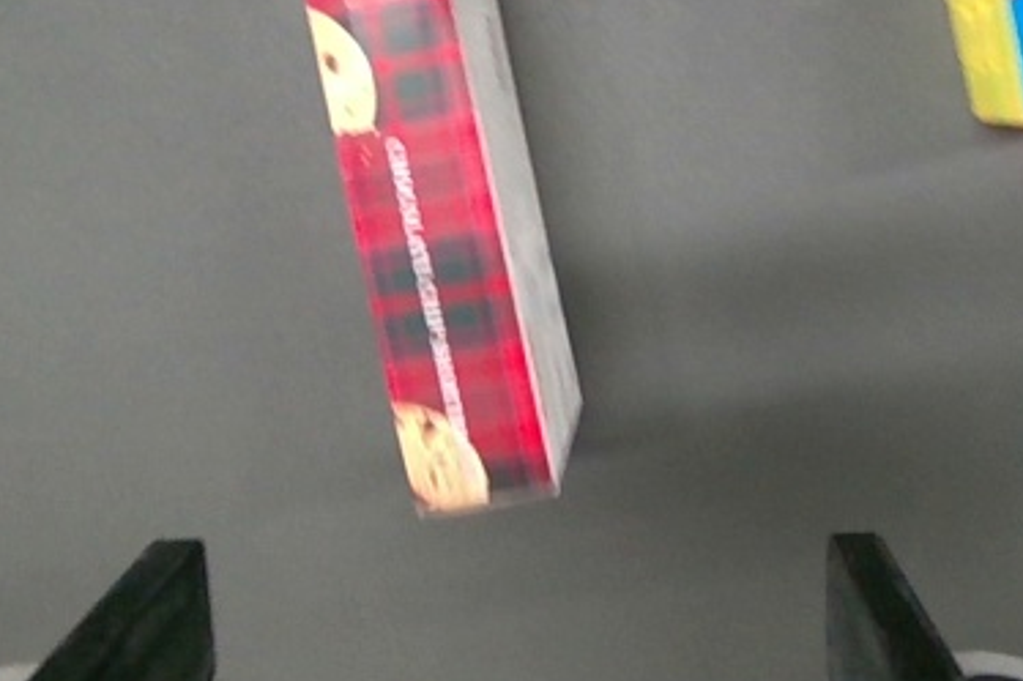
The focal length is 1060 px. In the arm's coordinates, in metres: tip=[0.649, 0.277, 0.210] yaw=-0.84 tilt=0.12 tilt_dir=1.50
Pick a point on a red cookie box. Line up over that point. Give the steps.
Red cookie box: at (411, 61)
Going straight down, the gripper lands at: (598, 306)
Error right in the image ≈ -0.042 m
Error up in the image ≈ 0.079 m
Image right, in the arm's axes = (cos(yaw), sin(yaw)) = (cos(-0.84), sin(-0.84)) = (0.667, -0.745)
Image up, in the arm's axes = (-sin(yaw), cos(yaw)) = (0.745, 0.667)
Move = error right × image right + error up × image up = -0.042 × (0.667, -0.745) + 0.079 × (0.745, 0.667) = (0.031, 0.084) m
Target = tip + move = (0.649, 0.277) + (0.031, 0.084) = (0.680, 0.361) m
Distance to move = √(0.031² + 0.084²) = 0.090 m
Lined up already (within 0.02 m)? 0.090 ≥ 0.02, so no
